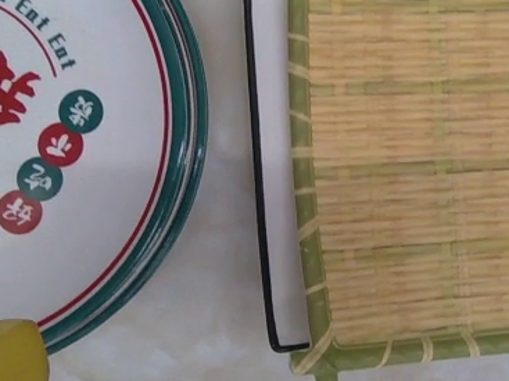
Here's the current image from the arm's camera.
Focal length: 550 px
the white square plate located at x=266, y=162 ahead of fingertips along the gripper's axis	12.9 cm
sideways offset of the white square plate located at x=266, y=162 from fingertips	2.0 cm left
